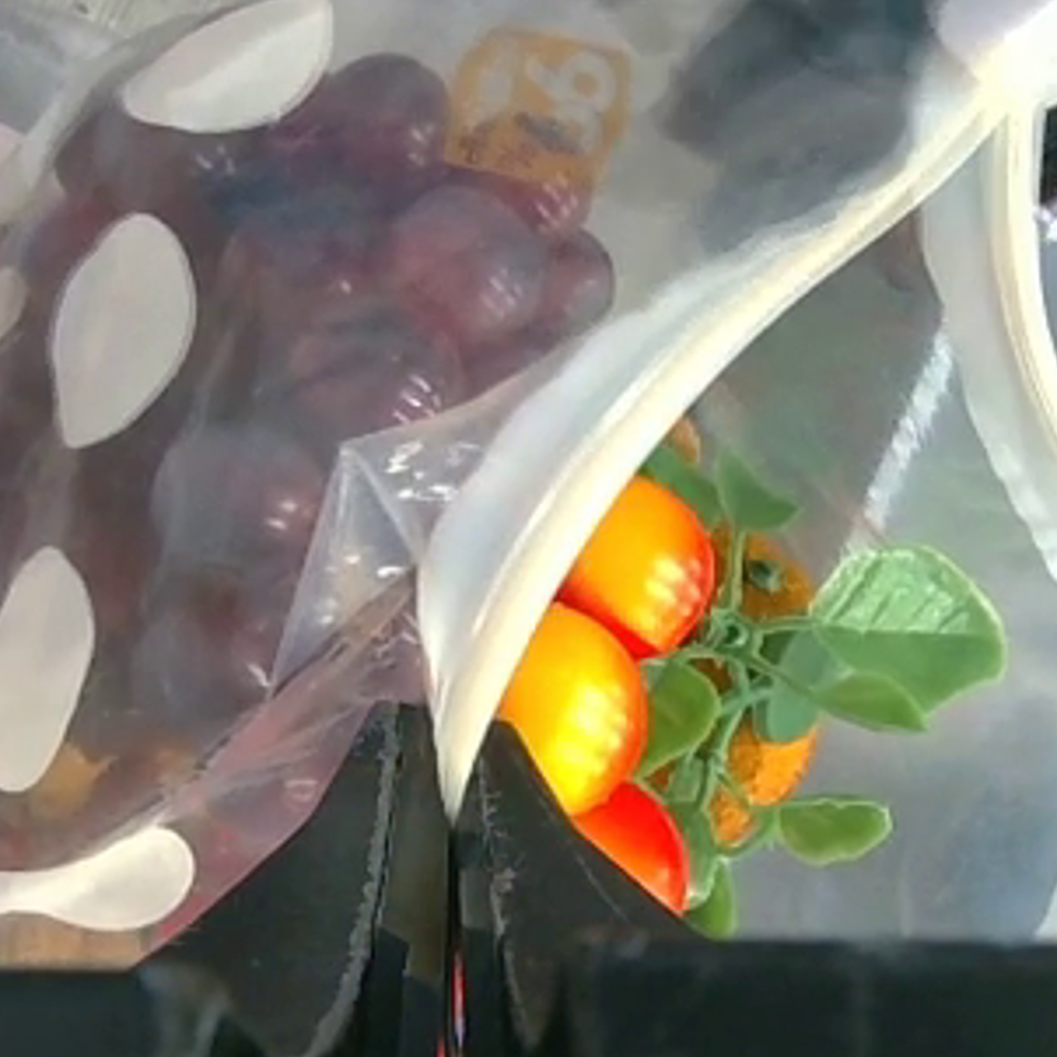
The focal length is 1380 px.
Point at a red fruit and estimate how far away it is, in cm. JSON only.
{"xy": [460, 260], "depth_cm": 17.1}
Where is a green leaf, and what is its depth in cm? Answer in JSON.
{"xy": [904, 621], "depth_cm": 21.4}
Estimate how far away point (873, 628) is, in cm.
21.5
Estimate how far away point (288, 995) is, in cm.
7.4
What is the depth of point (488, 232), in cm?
17.3
